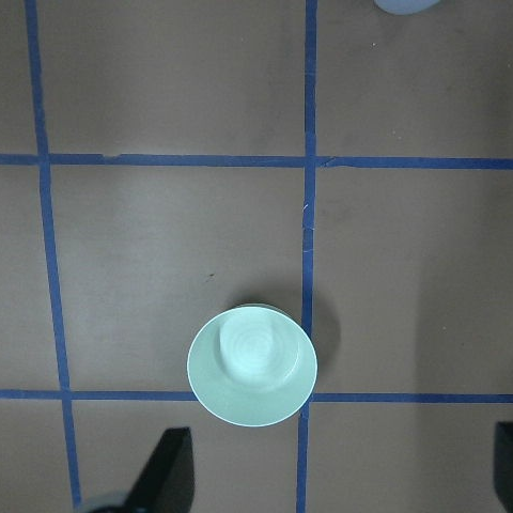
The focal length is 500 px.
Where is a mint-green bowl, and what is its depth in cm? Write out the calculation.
Pixel: (252, 363)
Endpoints: (208, 323), (296, 411)
Apparent size = sqrt((296 - 208)^2 + (411 - 323)^2) = 124 px
True size ≈ 11.8 cm
Depth = focal length * true size / apparent size = 500 * 11.8 / 124 = 47.6 cm
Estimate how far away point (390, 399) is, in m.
0.51
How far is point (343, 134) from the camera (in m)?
0.45
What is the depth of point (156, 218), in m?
0.47
